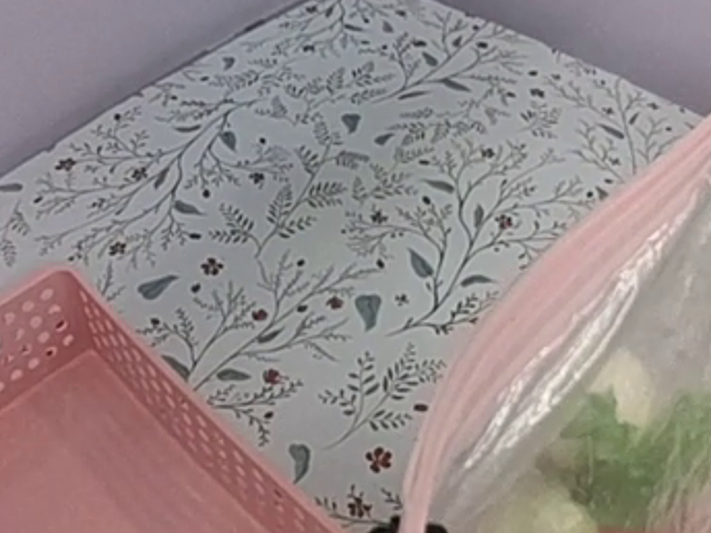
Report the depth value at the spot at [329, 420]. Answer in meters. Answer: 0.454
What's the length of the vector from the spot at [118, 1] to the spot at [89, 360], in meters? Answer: 0.364
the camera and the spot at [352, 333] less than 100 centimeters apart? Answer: Yes
